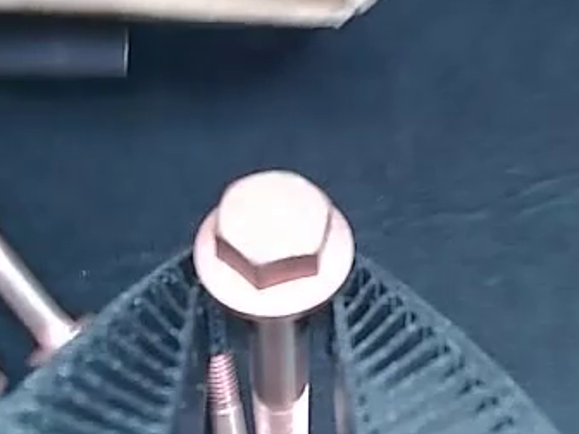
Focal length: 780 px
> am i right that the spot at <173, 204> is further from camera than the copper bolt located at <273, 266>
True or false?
true
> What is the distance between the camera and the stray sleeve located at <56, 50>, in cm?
Maybe 19.5 cm.
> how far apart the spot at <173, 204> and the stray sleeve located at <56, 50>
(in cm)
My estimate is 4.9 cm.
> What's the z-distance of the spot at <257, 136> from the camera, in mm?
I'd estimate 212 mm.
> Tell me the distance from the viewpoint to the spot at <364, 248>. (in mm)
222 mm.
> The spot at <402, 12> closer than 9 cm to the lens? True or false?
false
